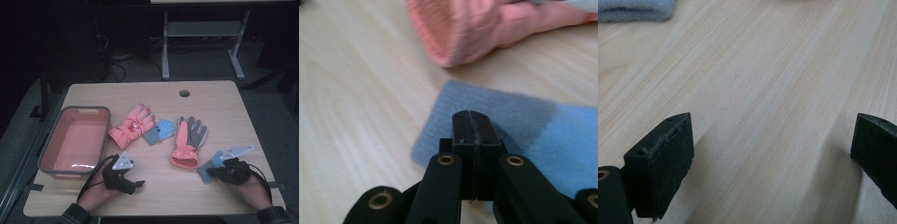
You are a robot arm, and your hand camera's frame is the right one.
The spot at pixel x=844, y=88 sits 4.7 in from the camera.
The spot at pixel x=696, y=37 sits 5.6 in from the camera.
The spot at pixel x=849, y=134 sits 4.2 in from the camera.
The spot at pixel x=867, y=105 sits 4.5 in from the camera.
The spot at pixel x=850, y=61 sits 5.1 in from the camera.
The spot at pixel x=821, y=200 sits 3.6 in from the camera.
